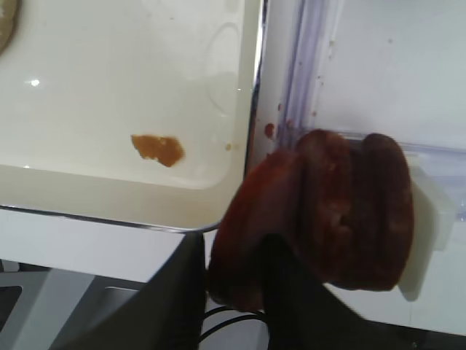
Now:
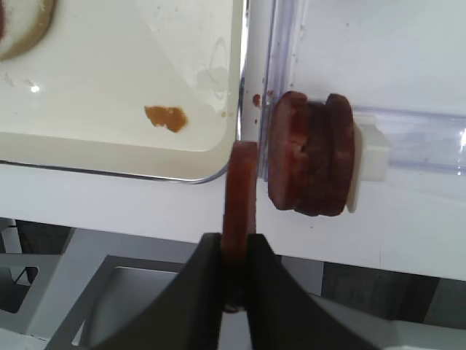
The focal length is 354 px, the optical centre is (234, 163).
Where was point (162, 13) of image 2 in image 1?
[153, 22]
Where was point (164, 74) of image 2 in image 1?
[155, 97]
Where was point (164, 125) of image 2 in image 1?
[155, 158]
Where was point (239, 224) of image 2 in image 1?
moved
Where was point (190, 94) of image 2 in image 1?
[187, 122]
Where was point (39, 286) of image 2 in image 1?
[23, 306]
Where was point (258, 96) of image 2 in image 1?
[271, 126]
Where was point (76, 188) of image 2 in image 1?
[51, 225]
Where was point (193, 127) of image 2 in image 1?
[191, 160]
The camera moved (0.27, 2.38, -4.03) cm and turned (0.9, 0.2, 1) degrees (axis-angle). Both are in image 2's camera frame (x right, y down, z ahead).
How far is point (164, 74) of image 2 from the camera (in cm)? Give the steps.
In image 1: (155, 97)
Lens distortion: small
Without the rotation = (155, 97) rotated by (-0.9, -0.2, -1) degrees = (153, 104)
Disparity in y = 104 − 74 = 30 px
Pixels from centre = 104 − 163 = -59 px
Depth = (focal length × move down − pixels from centre × move ahead) ÷ disparity = (354 × 2.38 − (-59) × (-4.03)) ÷ 30 = (842.52 − 237.77) ÷ 30 = 604.75 ÷ 30 = 20.2 cm
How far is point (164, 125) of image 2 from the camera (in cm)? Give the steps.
In image 1: (155, 158)
Lens distortion: small
Without the rotation = (155, 158) rotated by (-0.9, -0.2, -1) degrees = (154, 165)
Disparity in y = 165 − 125 = 40 px
Pixels from centre = 165 − 163 = 2 px
Depth = (focal length × move down − pixels from centre × move ahead) ÷ disparity = (354 × 2.38 − 2 × (-4.03)) ÷ 40 = (842.52 − (-8.06)) ÷ 40 = 850.58 ÷ 40 = 21.3 cm
